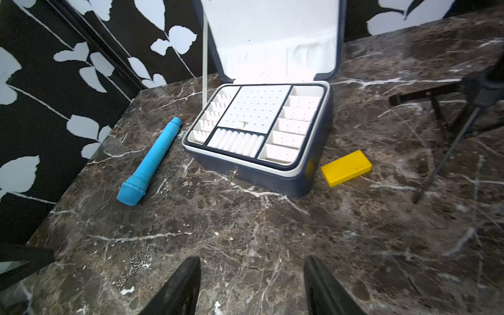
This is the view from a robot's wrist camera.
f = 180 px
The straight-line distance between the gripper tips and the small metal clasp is 201mm.
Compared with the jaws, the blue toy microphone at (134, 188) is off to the left.
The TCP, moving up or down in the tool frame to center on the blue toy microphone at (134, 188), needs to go 122mm down.
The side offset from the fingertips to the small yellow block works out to 144mm right.
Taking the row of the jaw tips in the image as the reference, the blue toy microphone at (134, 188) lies above it.
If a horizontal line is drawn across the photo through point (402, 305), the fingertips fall above it.
